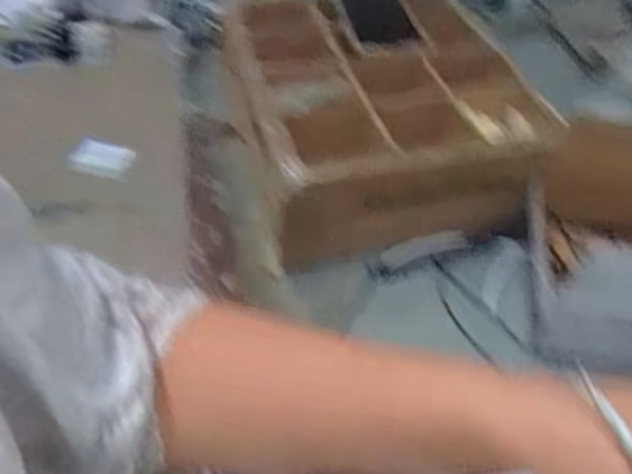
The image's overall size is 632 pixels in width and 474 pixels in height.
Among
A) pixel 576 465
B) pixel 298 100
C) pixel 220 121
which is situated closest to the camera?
pixel 576 465

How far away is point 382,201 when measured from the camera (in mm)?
571

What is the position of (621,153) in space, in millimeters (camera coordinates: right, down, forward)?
(269, -74, 558)

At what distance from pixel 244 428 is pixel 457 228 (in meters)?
0.342

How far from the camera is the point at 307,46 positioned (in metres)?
0.678

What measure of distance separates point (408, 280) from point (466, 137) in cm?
14.0

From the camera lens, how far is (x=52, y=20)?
2098 mm

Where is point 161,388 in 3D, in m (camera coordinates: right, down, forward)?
(-0.074, 0.073, 0.330)

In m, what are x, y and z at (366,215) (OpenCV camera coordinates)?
(0.045, -0.020, 0.579)

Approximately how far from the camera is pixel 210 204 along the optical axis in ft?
2.139

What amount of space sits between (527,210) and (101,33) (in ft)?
5.793

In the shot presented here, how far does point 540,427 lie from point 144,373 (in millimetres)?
179

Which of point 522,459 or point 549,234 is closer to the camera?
point 522,459

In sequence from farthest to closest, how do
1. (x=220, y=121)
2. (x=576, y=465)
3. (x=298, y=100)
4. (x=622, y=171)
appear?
1. (x=220, y=121)
2. (x=298, y=100)
3. (x=622, y=171)
4. (x=576, y=465)

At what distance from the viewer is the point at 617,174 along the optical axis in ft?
1.851

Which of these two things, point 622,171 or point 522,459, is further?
point 622,171

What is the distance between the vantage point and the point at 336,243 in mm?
609

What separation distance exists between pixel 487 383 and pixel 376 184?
296 millimetres

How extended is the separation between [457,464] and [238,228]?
37.5 cm

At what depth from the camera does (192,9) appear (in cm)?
218.4

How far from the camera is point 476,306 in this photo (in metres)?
0.570

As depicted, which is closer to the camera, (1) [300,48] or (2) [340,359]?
(2) [340,359]

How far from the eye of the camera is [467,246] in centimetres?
60.9
